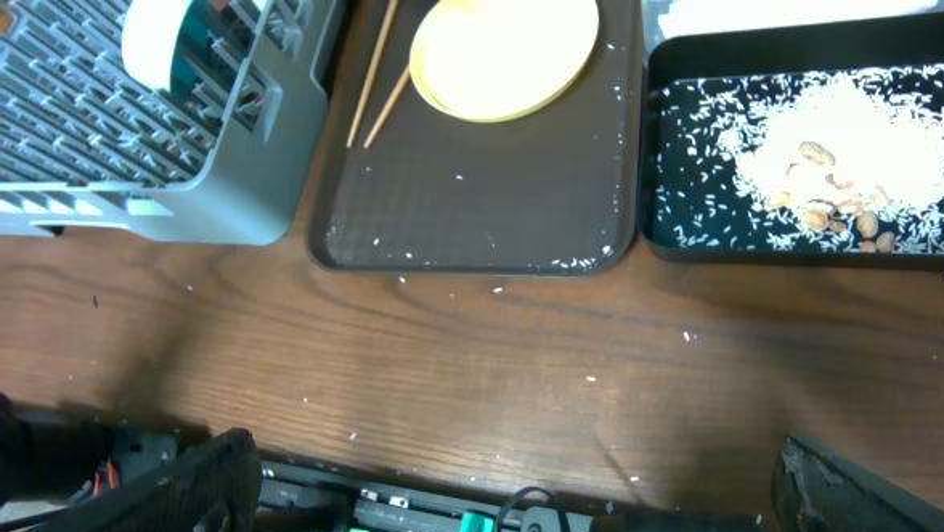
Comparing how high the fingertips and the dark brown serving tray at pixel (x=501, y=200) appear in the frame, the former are lower.
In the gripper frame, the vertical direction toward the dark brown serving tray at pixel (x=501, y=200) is down.
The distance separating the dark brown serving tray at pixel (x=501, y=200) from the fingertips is 37.0 centimeters.
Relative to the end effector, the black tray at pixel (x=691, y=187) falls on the right.
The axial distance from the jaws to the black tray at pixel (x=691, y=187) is 32.8 centimeters.
